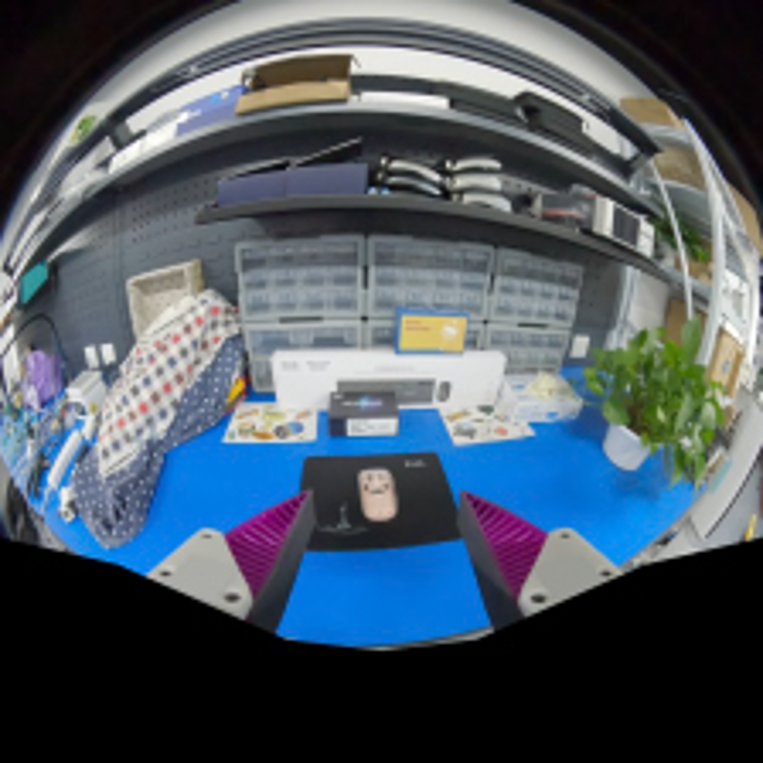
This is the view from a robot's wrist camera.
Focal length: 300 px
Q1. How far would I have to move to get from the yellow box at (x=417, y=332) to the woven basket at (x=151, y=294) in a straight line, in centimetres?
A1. 82.6 cm

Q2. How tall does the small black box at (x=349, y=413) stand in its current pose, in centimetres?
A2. 5.4 cm

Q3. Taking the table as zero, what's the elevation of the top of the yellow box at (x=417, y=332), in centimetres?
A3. 23.0 cm

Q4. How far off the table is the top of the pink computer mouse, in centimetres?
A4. 2.4 cm

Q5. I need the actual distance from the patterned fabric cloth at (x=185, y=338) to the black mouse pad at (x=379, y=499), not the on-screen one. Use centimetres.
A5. 52.6 cm

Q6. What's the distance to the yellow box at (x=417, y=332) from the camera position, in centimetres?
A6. 61.8 cm

